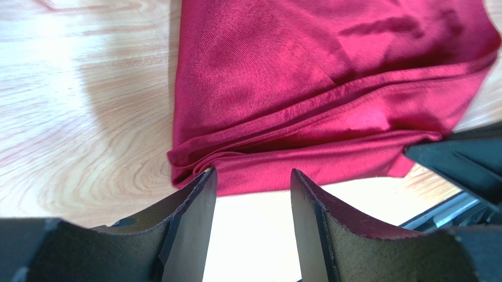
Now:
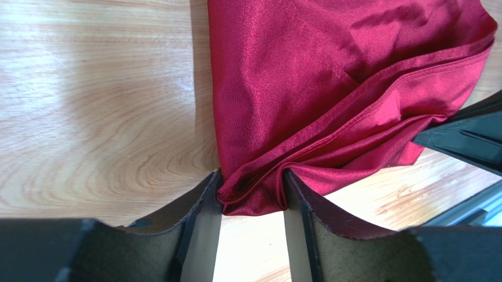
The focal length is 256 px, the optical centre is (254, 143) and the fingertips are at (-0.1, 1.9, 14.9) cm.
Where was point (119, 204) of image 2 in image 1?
[121, 206]
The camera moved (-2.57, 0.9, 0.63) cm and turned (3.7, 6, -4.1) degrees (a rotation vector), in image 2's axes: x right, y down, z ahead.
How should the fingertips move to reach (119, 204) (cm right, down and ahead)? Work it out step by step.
In image 1: (121, 206)
Lens distortion: small
With the camera's turn undone = (121, 206) rotated by (-3.7, -6, 4.1) degrees = (77, 217)
Parallax in x = 77 - 119 = -42 px
Pixels from centre = 77 - 254 = -177 px
Depth = (focal length * move right - pixels from centre * move ahead) / parallax = (256 * (-2.57) - (-177) * 0.63) / (-42) = (-657.92 - (-111.51)) / (-42) = -546.41 / (-42) = 13.0 cm
Right of the camera = (x - centre x) * depth / focal length = (119 - 254) * 13.0 / 256 = -6.9 cm
Down from the camera = (y - centre y) * depth / focal length = (204 - 143) * 13.0 / 256 = 3.1 cm
From the fingertips = (right, down, depth) - fingertips = (-6.9, 3.1, 13.0) - (-0.1, 1.9, 14.9) = (-6.8, 1.2, -1.9) cm
Between the fingers? no
